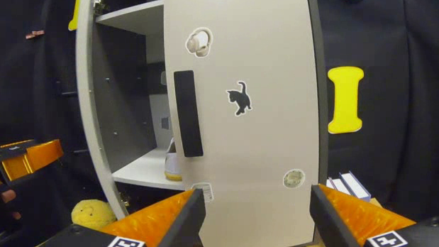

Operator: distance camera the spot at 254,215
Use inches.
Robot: ~17 inches
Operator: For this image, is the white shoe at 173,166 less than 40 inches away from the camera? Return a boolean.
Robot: true
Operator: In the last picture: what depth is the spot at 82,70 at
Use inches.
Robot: ~17 inches
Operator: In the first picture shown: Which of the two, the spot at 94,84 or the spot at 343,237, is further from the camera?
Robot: the spot at 94,84
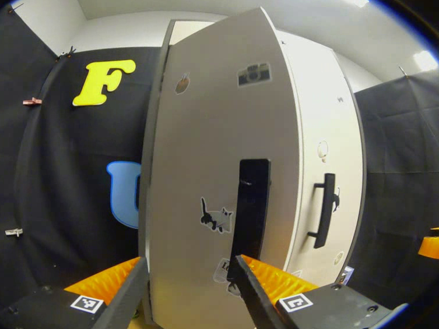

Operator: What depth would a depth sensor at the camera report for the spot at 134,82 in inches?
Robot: ~30 inches
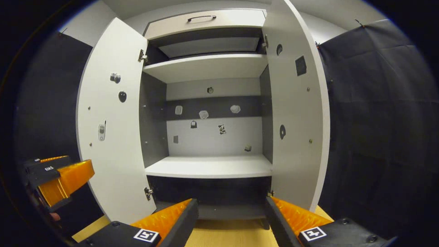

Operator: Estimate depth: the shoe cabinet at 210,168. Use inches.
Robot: ~20 inches
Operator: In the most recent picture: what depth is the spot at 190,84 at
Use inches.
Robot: ~29 inches
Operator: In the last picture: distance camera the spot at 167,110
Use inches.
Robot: ~30 inches
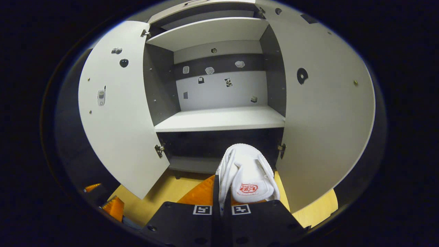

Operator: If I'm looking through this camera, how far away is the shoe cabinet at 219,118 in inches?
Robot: ~16 inches
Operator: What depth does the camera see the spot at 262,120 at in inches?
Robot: ~14 inches
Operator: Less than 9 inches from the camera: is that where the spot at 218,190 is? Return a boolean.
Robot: true
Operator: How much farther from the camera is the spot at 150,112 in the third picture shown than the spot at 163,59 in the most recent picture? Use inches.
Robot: 7 inches
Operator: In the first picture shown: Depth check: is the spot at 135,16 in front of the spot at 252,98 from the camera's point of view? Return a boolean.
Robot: false
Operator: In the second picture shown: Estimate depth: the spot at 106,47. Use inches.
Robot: ~29 inches
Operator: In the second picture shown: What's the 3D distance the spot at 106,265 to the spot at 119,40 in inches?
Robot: ~56 inches
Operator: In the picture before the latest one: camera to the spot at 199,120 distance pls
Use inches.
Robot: ~29 inches
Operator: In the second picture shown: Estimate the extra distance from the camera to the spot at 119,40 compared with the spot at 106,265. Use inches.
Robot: ~7 inches
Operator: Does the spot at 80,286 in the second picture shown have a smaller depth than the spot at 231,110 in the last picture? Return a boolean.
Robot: true
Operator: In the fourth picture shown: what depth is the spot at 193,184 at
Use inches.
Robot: ~18 inches
